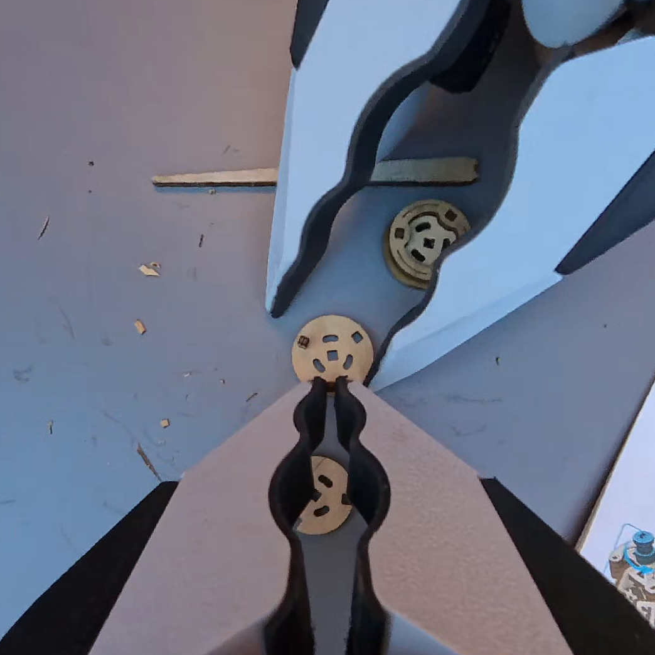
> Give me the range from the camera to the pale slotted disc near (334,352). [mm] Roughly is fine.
164 mm
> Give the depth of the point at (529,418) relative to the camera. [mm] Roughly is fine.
158 mm
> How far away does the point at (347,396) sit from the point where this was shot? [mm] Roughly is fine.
125 mm
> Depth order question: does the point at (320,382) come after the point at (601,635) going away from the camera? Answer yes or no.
yes
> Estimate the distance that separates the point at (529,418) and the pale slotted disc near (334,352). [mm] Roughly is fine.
66 mm
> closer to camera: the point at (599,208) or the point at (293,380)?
the point at (599,208)
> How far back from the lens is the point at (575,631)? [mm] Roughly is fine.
60 mm
